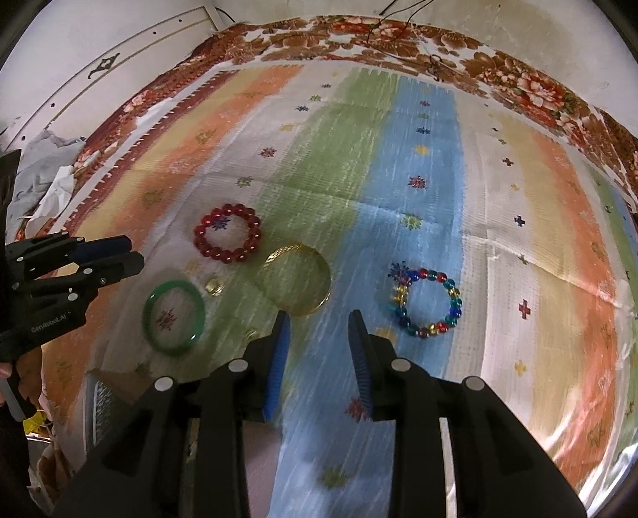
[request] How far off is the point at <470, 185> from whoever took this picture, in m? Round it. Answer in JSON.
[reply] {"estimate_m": 0.26}
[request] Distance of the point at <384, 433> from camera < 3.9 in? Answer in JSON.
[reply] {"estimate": false}
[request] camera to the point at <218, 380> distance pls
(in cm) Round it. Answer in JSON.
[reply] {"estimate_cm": 7}
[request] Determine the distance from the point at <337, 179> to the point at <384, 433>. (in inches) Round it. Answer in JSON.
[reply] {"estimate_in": 10}
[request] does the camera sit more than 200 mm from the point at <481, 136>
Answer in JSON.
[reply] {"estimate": true}
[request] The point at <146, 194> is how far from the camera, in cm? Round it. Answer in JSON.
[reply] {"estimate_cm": 29}
